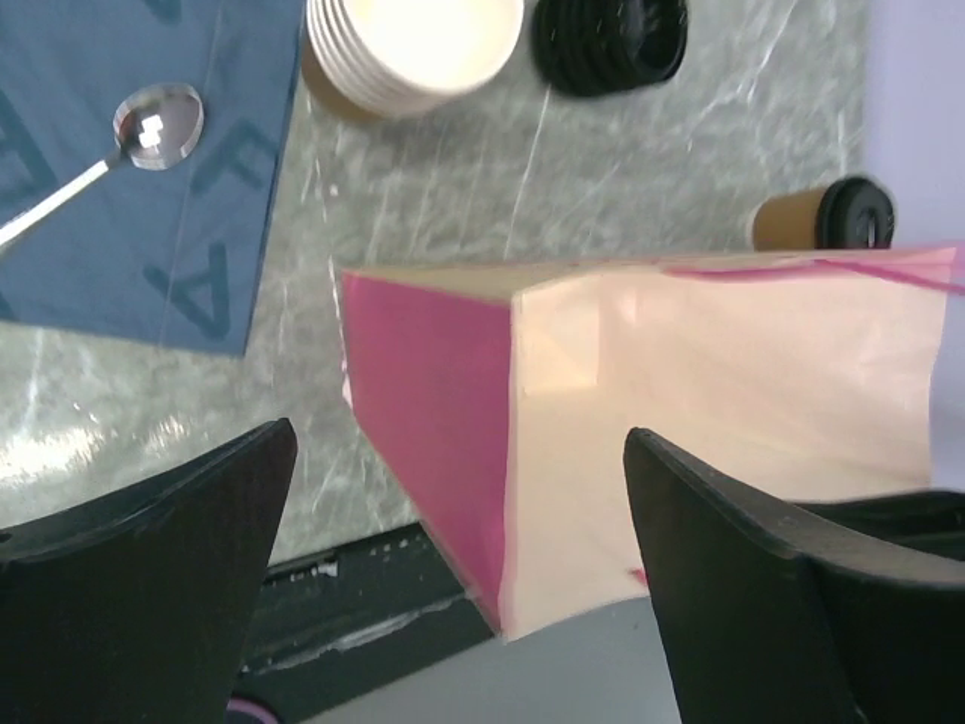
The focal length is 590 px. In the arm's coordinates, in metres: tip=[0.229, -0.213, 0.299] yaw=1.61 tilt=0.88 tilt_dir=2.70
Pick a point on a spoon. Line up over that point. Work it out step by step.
Spoon: at (159, 121)
Spot straight below the gripper: (268, 342)
Gap right in the image ≈ -0.059 m
Gap up in the image ≈ 0.132 m
Image right, in the arm's axes = (cos(yaw), sin(yaw)) = (cos(1.61), sin(1.61)) = (-0.039, 0.999)
Image up, in the arm's axes = (-sin(yaw), cos(yaw)) = (-0.999, -0.039)
Move = gap right × image right + gap up × image up = -0.059 × (-0.039, 0.999) + 0.132 × (-0.999, -0.039) = (-0.130, -0.064) m
Goal = tip + move = (0.229, -0.213) + (-0.130, -0.064) = (0.099, -0.277) m
Length of the move = √((-0.130)² + (-0.064)²) = 0.145 m
Lined up already (within 0.02 m)? 0.145 ≥ 0.02, so no
